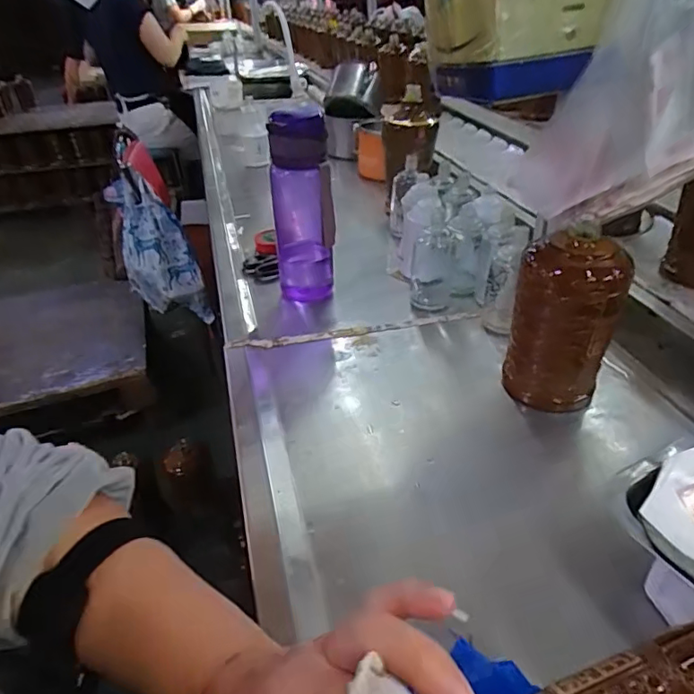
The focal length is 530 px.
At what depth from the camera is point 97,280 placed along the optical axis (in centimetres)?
179.4

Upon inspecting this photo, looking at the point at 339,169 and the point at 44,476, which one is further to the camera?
the point at 339,169

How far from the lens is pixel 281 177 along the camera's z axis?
0.618 meters

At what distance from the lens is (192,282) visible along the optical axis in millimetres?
1087

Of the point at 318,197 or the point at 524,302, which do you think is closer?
the point at 524,302

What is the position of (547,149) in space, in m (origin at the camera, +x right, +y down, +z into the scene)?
(0.192, -0.190, 0.509)

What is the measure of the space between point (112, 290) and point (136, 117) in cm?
85.8

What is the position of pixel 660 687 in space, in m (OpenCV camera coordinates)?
(0.113, 0.123, 0.191)

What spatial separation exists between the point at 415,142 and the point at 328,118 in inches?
16.06

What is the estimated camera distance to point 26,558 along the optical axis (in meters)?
0.291

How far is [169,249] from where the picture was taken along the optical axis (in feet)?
3.499

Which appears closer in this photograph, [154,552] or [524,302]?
[154,552]

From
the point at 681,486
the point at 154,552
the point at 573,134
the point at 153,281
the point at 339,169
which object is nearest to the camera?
the point at 154,552

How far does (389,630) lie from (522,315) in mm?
366

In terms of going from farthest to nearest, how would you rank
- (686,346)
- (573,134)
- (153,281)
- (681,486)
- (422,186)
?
(153,281), (422,186), (686,346), (573,134), (681,486)

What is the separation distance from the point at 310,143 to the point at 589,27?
0.291m

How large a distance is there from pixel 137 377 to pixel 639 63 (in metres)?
1.260

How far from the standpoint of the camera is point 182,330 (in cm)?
187.7

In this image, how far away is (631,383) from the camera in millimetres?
569

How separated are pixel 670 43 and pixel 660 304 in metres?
0.296

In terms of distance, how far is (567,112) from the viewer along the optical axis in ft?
1.567

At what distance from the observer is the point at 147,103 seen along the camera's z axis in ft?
6.821

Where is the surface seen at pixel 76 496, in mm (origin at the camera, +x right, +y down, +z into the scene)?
(-157, 87, 308)
